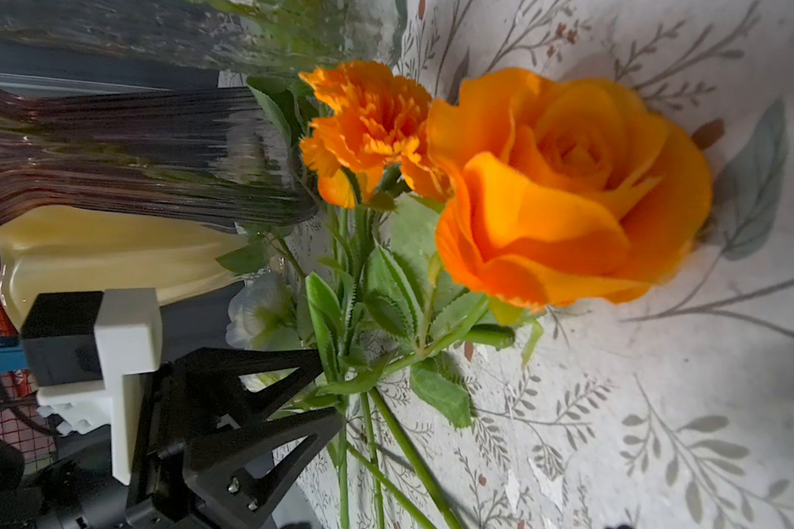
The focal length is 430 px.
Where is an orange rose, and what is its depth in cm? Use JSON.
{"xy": [578, 207], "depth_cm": 9.1}
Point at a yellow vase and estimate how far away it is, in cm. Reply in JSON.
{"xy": [68, 250], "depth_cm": 38.5}
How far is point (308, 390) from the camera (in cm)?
29.3
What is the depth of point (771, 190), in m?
0.098
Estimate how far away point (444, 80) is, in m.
0.198
